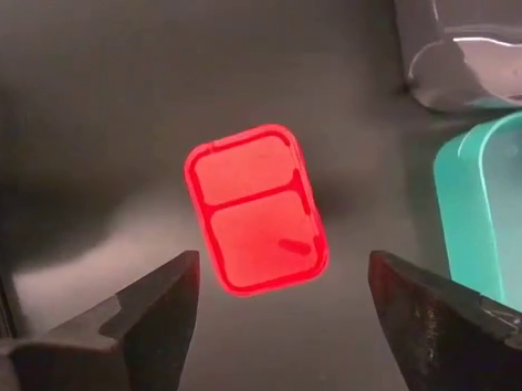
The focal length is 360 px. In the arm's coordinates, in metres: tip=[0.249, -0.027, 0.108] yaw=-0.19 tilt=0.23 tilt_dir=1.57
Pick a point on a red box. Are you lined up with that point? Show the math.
Red box: at (256, 210)
Where the gripper would land: (282, 238)
Offset right in the image ≈ -0.010 m
Offset up in the image ≈ 0.011 m
Image right, in the arm's axes = (cos(yaw), sin(yaw)) = (cos(-0.19), sin(-0.19)) = (0.982, -0.189)
Image up, in the arm's axes = (-sin(yaw), cos(yaw)) = (0.189, 0.982)
Move = offset right × image right + offset up × image up = -0.010 × (0.982, -0.189) + 0.011 × (0.189, 0.982) = (-0.008, 0.013) m
Target = tip + move = (0.249, -0.027) + (-0.008, 0.013) = (0.241, -0.014) m
Length of the move = √((-0.008)² + 0.013²) = 0.015 m
Lined up (within 0.02 m)? 0.015 < 0.02, so yes
